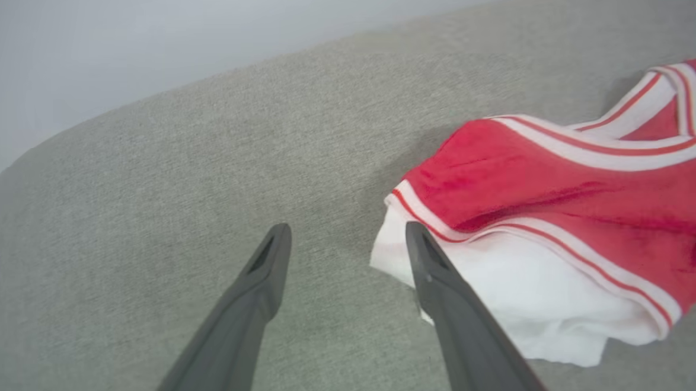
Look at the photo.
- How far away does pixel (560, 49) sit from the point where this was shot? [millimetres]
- Approx. 235 mm.
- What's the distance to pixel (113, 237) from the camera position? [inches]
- Approx. 8.4 in.
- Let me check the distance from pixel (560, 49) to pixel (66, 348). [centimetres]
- Approx. 43.8 cm.
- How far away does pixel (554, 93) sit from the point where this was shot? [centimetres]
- Approx. 21.9 cm.
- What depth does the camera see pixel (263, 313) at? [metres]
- Approx. 0.078 m.
